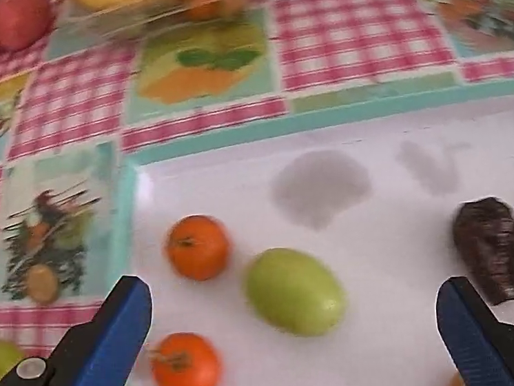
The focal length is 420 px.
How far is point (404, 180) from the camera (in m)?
0.243
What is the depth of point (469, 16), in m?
0.305
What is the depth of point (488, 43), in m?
0.281
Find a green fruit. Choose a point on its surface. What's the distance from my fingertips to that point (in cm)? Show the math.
Where the fingertips would meet: at (294, 285), depth ≈ 12.9 cm
Green fruit: at (295, 292), depth ≈ 18.8 cm
Forward = object depth - fingertip depth = 18.8 - 12.9 = 5.9 cm
Right of the fingertips ≈ 0.1 cm
Down from the fingertips ≈ 2.0 cm
Total distance = √(forward² + right² + down²) = √(5.9² + 0.1² + 2.0²) = 6.2 cm
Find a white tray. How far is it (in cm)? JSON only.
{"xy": [431, 137], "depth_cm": 25.4}
